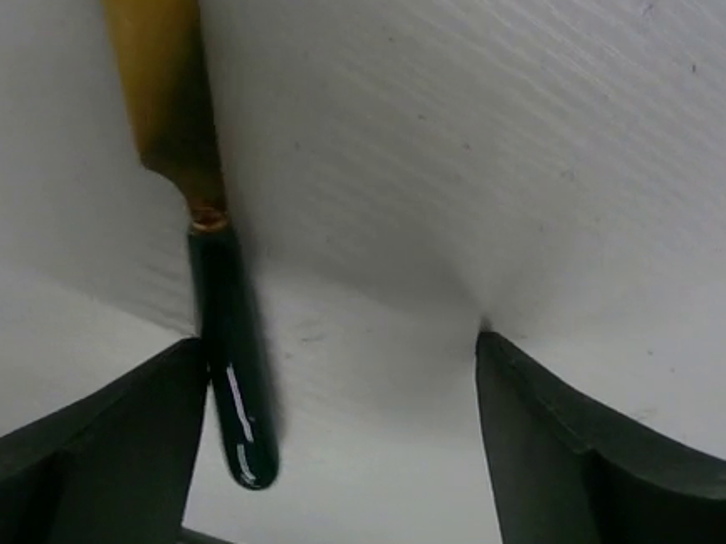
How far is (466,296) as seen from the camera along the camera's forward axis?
0.138 metres

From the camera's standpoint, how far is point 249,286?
139mm

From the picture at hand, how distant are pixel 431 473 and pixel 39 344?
0.345 ft

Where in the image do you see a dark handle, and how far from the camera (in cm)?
(231, 384), 14.9 cm

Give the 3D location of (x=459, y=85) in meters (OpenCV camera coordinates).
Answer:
(0.016, -0.031, 0.109)

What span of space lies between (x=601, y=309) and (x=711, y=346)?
0.092ft

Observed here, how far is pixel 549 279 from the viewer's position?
13.4 cm

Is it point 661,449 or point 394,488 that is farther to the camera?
point 394,488

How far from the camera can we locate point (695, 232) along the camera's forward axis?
0.412ft

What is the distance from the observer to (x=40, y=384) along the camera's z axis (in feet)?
0.539

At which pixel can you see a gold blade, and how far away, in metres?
(152, 25), 0.101 metres

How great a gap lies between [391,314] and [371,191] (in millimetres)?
32

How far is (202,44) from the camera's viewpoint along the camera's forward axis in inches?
4.13

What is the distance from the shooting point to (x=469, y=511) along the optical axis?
19.1 centimetres

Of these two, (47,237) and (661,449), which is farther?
(47,237)

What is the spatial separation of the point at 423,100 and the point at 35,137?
0.232 feet

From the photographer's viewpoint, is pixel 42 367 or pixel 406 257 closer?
pixel 406 257

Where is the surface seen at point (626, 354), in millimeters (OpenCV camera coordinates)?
(59, 18, 147)

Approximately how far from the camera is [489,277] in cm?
13.5
